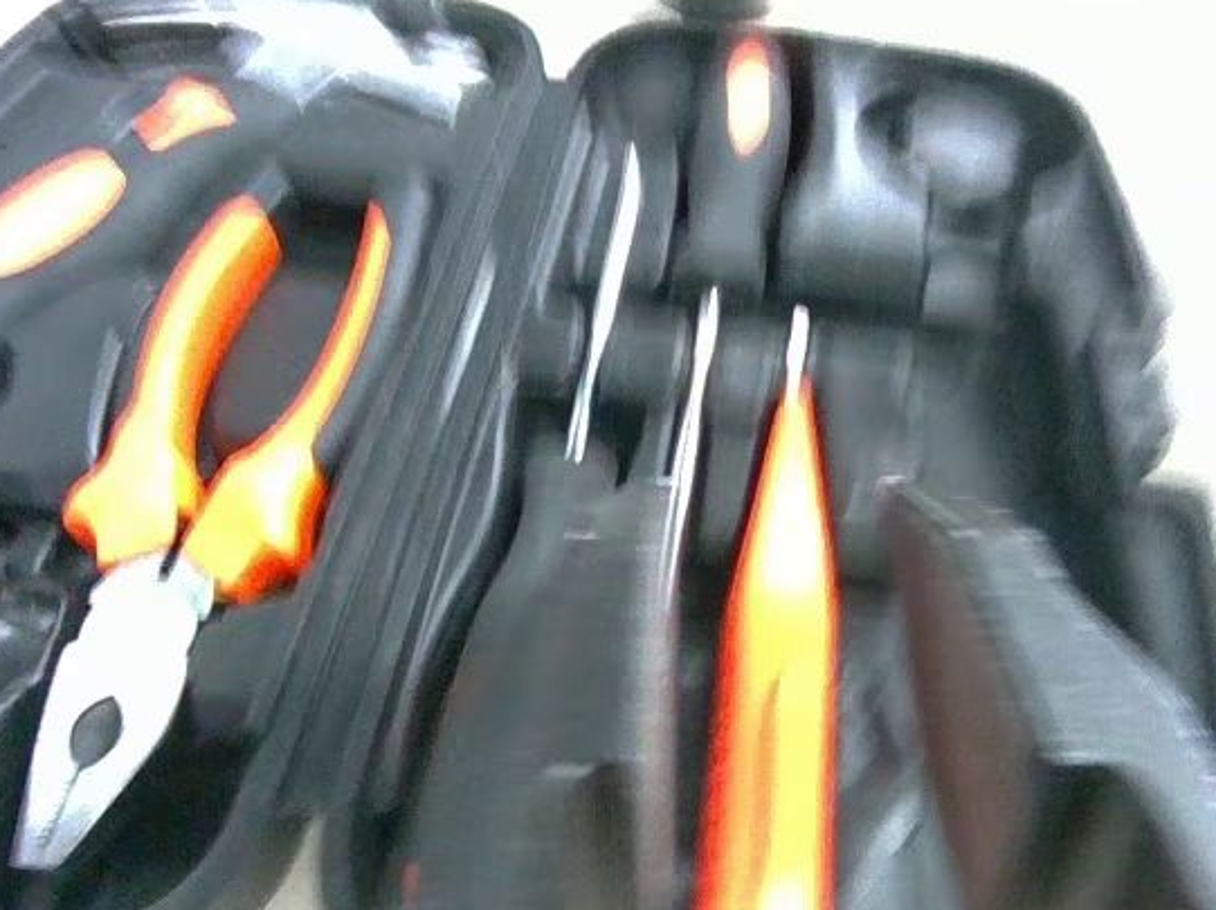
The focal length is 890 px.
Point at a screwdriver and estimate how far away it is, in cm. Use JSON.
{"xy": [765, 841], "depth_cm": 12.6}
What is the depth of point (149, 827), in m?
0.125
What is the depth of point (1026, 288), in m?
0.197
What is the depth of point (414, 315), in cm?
17.2
